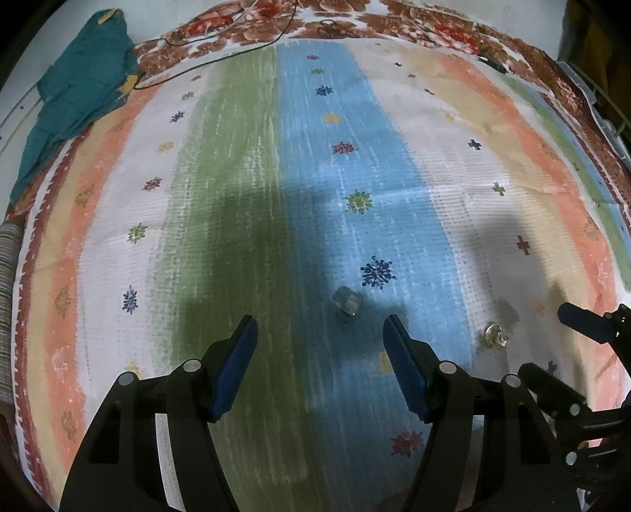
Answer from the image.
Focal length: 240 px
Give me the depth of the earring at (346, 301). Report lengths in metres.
About 0.149 meters
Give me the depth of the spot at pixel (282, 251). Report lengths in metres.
About 0.163 meters
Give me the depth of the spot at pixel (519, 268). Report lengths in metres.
About 0.150 meters
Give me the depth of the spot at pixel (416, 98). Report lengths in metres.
About 0.233 meters
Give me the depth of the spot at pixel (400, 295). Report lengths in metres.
About 0.149 meters
